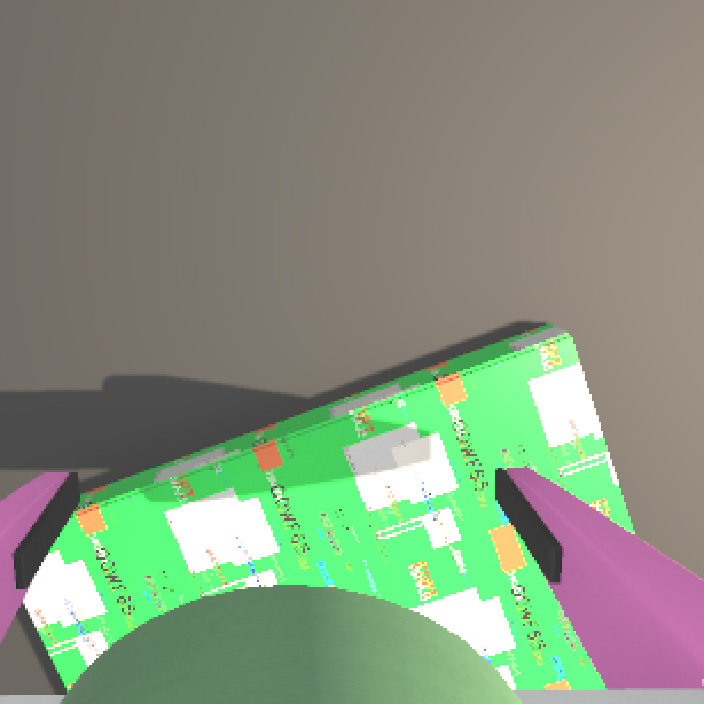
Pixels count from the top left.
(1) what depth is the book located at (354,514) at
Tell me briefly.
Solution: Approximately 17.9 cm.
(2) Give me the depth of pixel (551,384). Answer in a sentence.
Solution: Its depth is about 17.4 cm.
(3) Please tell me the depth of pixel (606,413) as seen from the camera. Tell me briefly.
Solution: Somewhere near 19.3 cm.
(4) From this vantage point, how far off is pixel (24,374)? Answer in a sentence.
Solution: I'd say 16.5 cm.
